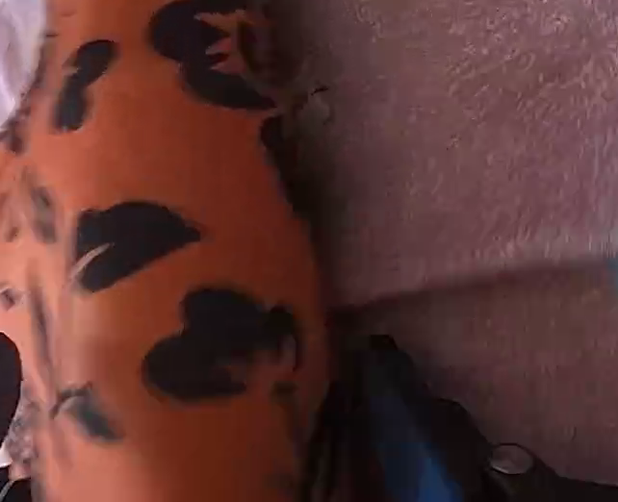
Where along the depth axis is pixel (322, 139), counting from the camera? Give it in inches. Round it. 6 inches
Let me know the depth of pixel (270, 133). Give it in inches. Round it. 5 inches
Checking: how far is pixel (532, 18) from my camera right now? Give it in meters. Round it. 0.11 meters
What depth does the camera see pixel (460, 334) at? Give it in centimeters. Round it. 13 centimeters
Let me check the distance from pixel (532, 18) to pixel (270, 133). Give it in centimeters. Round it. 6 centimeters
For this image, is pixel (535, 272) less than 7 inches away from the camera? yes
